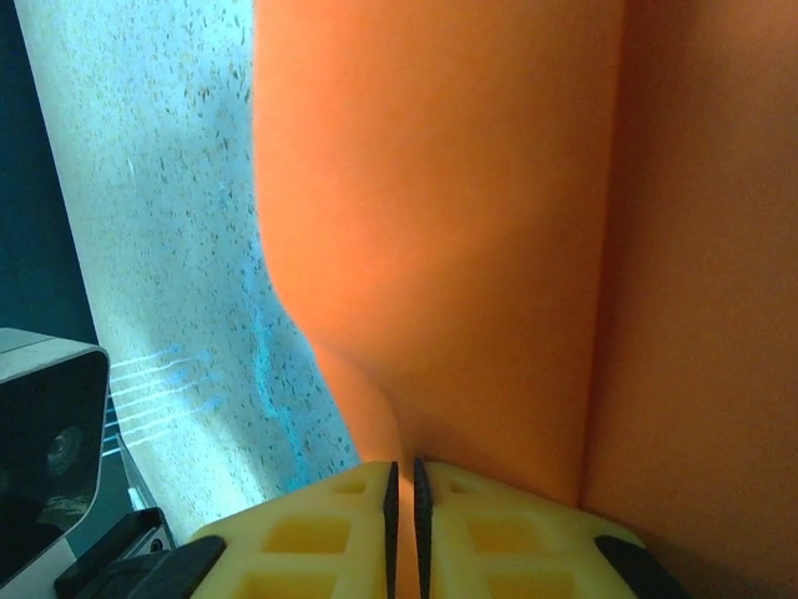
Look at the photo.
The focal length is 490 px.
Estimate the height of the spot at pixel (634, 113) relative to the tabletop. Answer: 0.000 m
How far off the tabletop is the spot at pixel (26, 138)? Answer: 0.016 m
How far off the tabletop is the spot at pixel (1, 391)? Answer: 0.063 m
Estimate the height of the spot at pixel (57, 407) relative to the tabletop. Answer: 0.056 m
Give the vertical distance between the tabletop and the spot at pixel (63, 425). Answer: 0.056 m
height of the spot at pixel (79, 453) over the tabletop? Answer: 0.055 m
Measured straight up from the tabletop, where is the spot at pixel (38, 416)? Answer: 0.059 m
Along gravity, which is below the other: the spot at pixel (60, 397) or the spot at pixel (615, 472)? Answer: the spot at pixel (615, 472)
